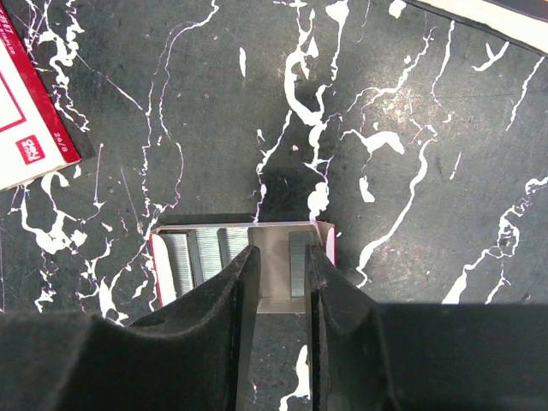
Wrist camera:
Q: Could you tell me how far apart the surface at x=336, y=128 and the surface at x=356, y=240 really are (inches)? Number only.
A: 1.9
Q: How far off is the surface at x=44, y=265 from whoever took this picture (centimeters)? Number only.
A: 18.0
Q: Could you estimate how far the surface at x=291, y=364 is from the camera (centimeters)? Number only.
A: 17.7
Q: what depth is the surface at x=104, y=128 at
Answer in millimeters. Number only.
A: 157
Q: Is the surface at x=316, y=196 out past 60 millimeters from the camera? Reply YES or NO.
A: YES
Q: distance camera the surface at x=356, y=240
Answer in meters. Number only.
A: 0.155
